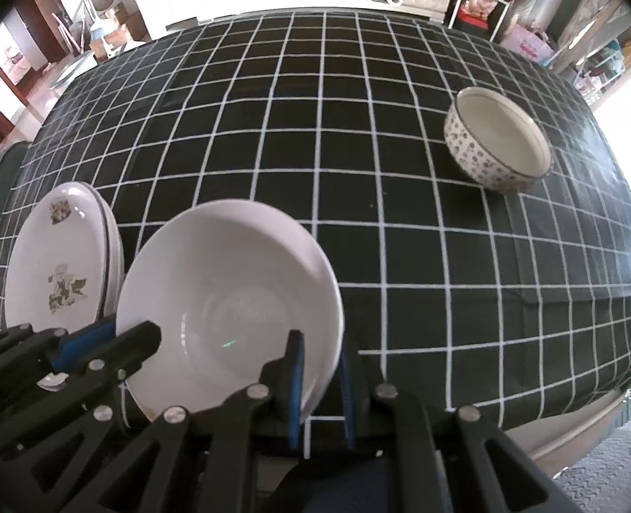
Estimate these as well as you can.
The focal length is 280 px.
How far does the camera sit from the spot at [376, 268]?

16.2 centimeters.

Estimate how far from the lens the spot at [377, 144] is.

19.1 centimeters.

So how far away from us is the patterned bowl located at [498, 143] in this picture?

15.6 centimeters.

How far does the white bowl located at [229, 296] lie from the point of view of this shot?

14.8 centimeters.

